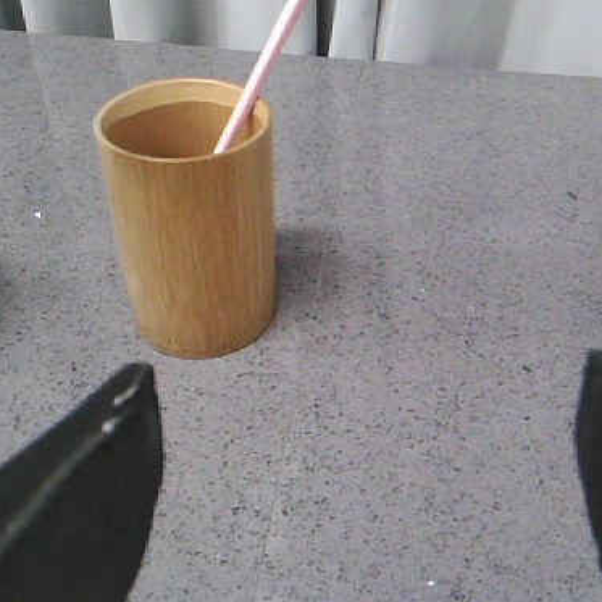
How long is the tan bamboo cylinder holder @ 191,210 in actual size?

14.6 centimeters

